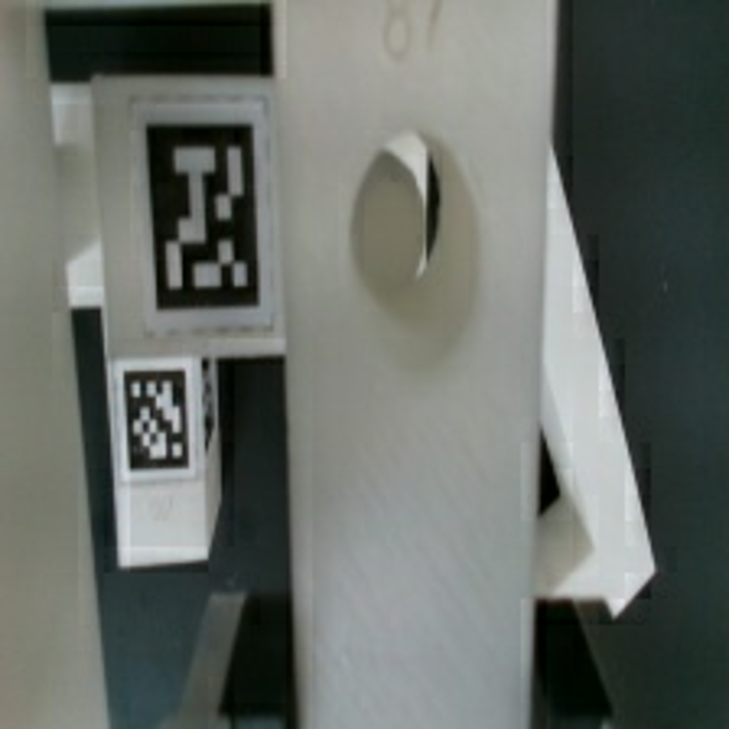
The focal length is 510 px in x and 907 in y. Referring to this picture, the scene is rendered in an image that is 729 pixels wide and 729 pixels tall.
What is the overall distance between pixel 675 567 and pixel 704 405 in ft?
0.142

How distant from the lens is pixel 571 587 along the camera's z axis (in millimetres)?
192

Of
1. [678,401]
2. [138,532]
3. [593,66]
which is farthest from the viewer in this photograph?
[678,401]

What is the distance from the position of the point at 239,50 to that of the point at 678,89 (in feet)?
0.558

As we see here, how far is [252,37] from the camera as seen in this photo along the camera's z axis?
0.186 meters

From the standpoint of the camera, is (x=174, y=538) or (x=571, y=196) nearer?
(x=174, y=538)

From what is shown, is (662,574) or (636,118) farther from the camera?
(662,574)

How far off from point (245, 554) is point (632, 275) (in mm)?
173

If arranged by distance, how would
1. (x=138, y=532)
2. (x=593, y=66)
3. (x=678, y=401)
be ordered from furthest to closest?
1. (x=678, y=401)
2. (x=593, y=66)
3. (x=138, y=532)

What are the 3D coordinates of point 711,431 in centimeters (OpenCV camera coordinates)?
(14.9, 1.8, 22.5)

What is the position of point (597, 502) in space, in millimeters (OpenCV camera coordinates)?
(84, 30, 190)

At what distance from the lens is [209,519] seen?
18.2 cm

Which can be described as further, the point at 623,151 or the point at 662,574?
the point at 662,574

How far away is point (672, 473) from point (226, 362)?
192 mm

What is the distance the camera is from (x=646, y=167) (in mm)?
206

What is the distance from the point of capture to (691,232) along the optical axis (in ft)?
0.695

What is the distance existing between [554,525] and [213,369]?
13.8 centimetres

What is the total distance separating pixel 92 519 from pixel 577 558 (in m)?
0.189

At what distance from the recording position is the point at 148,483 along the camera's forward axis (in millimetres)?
176

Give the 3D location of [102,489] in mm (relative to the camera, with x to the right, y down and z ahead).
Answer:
(-106, 29, 204)

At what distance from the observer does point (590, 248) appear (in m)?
0.209

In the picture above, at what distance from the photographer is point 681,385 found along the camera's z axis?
8.68 inches

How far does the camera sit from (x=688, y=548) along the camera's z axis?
0.231 meters
